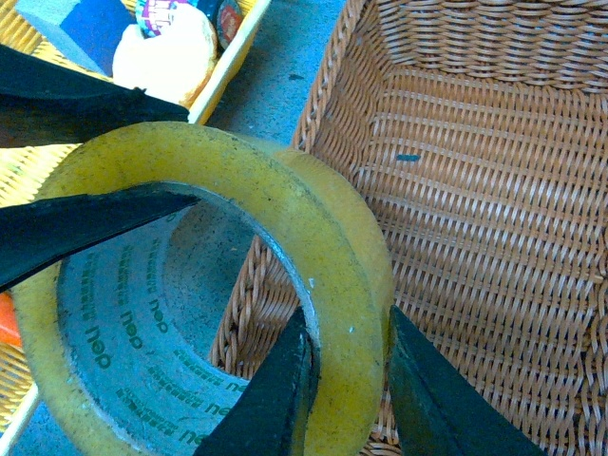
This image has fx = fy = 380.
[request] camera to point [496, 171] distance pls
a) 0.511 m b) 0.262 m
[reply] b)
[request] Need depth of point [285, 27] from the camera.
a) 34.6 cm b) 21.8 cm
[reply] a)
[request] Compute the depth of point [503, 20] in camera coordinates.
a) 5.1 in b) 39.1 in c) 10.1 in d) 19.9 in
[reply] c)
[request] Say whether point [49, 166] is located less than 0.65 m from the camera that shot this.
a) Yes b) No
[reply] a)
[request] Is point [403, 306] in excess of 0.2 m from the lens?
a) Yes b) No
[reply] a)
